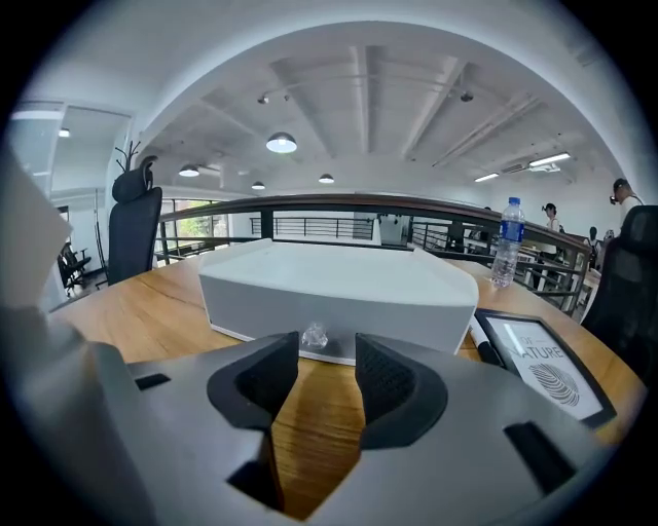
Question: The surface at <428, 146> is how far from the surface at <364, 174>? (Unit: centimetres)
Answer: 248.8 centimetres

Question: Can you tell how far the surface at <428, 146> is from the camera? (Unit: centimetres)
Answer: 381.9 centimetres

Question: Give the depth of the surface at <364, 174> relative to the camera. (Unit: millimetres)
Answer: 5499 millimetres

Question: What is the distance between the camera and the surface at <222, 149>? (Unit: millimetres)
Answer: 3887 millimetres

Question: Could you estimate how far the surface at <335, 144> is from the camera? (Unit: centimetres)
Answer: 471.9 centimetres

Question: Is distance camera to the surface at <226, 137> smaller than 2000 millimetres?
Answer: no

